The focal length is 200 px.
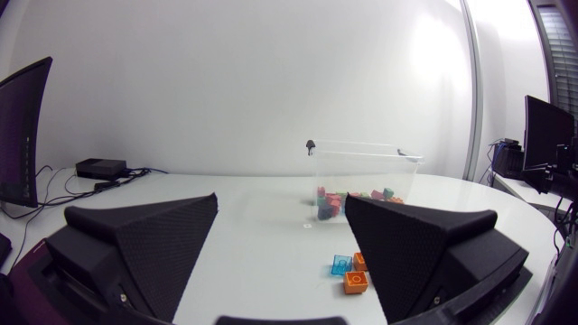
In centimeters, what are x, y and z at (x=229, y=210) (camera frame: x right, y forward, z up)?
(-13.1, 50.1, -16.5)

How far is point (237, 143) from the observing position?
78.1 cm

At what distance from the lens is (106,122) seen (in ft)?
2.212

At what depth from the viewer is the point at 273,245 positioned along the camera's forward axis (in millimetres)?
371

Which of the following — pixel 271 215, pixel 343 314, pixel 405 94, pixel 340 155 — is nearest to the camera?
pixel 343 314

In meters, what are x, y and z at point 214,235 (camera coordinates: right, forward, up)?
(-0.139, 0.386, -0.185)

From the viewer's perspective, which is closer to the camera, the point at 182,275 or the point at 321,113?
the point at 182,275

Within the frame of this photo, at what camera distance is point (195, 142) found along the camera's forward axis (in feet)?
2.482

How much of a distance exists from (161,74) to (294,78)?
542 mm

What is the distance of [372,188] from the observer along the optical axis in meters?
0.433

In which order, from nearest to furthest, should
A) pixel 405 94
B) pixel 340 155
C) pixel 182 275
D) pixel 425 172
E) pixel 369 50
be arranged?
1. pixel 182 275
2. pixel 340 155
3. pixel 369 50
4. pixel 405 94
5. pixel 425 172

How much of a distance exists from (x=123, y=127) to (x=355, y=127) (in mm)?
1014

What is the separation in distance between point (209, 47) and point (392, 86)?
0.818 metres

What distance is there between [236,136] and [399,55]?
2.807ft

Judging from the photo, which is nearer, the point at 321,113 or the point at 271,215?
the point at 271,215

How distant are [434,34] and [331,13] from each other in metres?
0.700

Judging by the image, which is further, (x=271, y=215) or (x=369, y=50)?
(x=369, y=50)

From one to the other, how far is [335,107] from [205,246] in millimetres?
691

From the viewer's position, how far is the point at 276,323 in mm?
190

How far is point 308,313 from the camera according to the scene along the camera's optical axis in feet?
0.678

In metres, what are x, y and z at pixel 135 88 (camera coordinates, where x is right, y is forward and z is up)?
(-0.605, 0.677, 0.244)

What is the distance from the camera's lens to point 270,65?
0.743 meters

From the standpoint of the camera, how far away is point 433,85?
864mm
